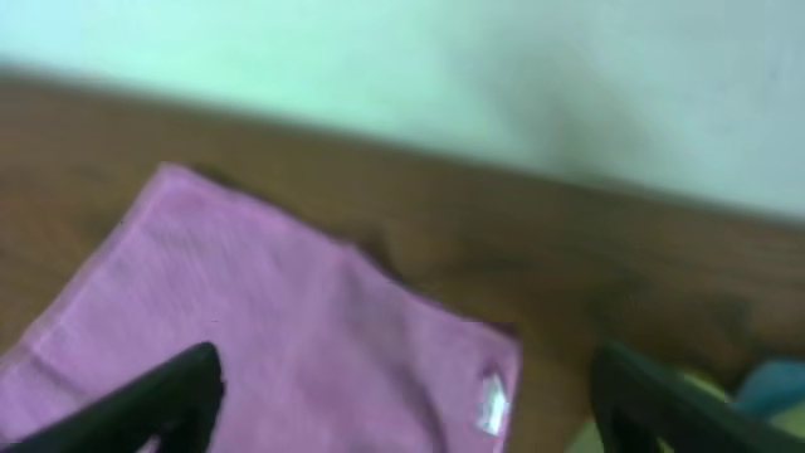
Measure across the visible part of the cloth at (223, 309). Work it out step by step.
Physical size ~ 26.8 cm
Endpoints: (55, 301), (476, 322)
Apparent size = sqrt((476 - 55)**2 + (322 - 301)**2) = 422 px
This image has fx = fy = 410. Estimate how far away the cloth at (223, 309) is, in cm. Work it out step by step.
Distance from the camera = focal length * physical size / apparent size = 410 * 26.8 / 422 = 26.0 cm
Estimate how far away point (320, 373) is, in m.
0.248
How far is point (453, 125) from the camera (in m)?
0.290
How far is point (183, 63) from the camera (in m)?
0.288
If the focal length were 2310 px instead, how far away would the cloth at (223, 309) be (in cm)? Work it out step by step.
Distance from the camera = focal length * physical size / apparent size = 2310 * 26.8 / 422 = 146.7 cm
